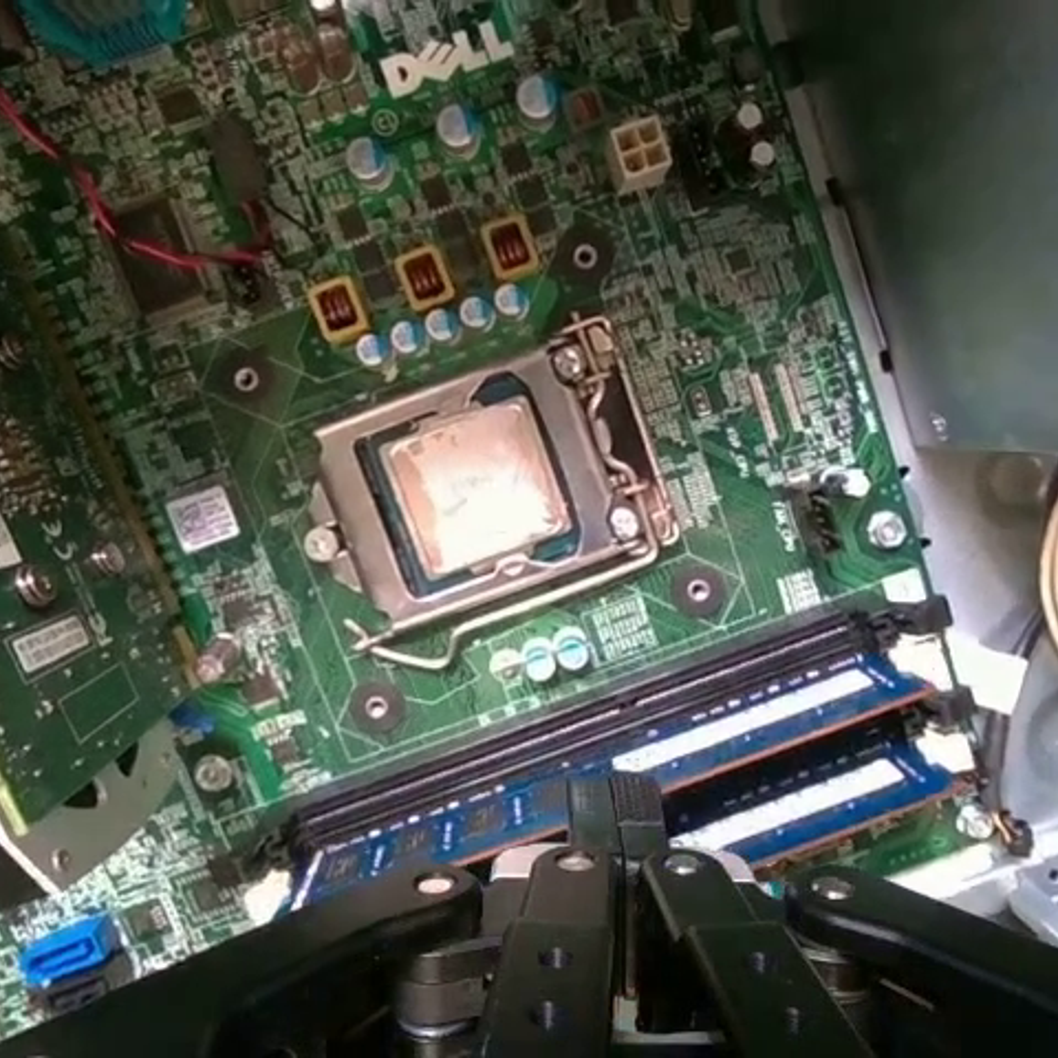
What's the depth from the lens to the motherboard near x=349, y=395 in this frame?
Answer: 18.2 centimetres
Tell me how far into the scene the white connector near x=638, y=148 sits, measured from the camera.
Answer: 16.6 centimetres
